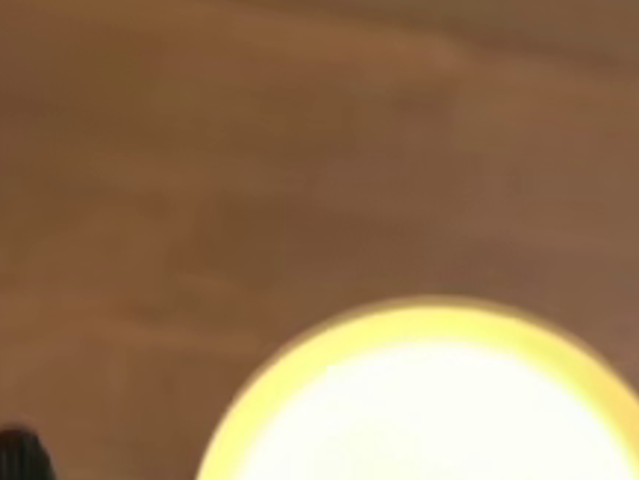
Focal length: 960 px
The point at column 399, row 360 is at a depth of 42.0 centimeters.
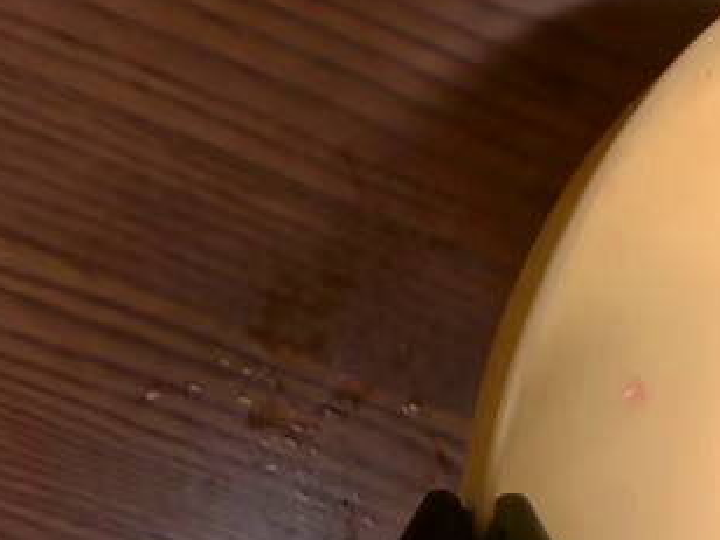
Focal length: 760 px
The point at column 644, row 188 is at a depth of 9.9 centimeters.
